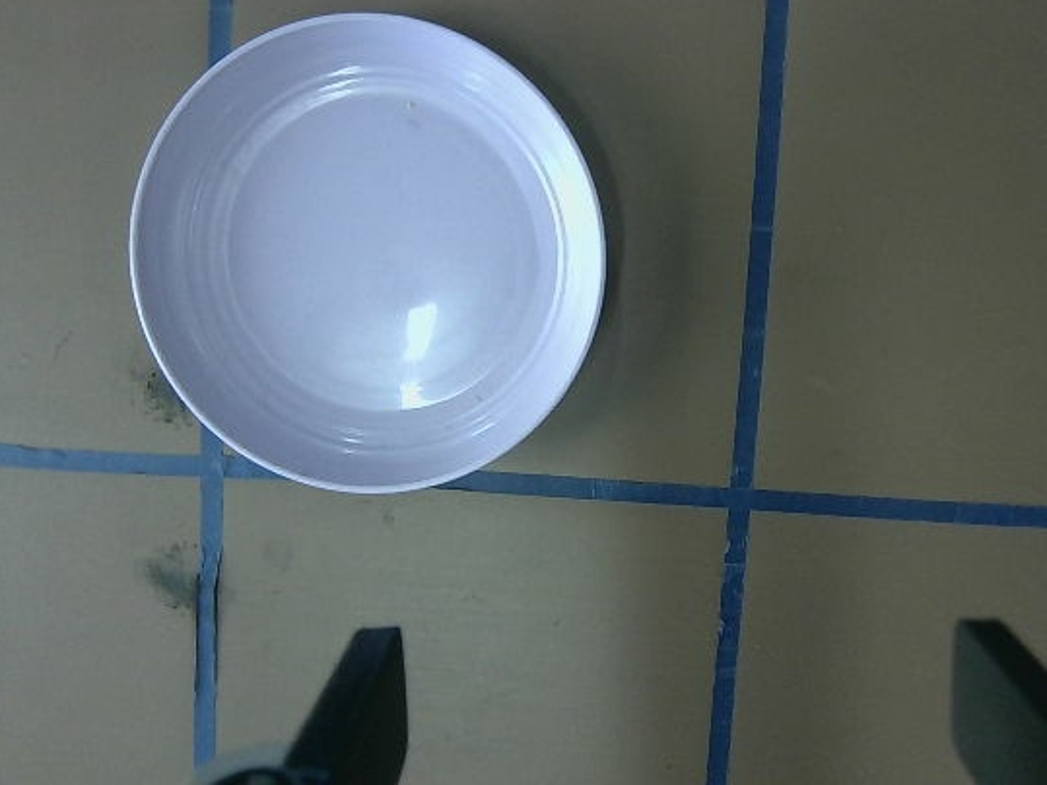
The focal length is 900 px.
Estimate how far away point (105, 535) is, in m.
0.417
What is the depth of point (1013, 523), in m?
0.409
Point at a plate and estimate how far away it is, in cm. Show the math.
Pixel: (370, 241)
Edge pixels: (367, 14), (367, 490)
Apparent span = 490 − 14 = 476 px
Physical span ≈ 20.0 cm
Distance = focal length × physical span / apparent span = 900 × 20.0 / 476 = 37.8 cm
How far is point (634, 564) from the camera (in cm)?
41.4
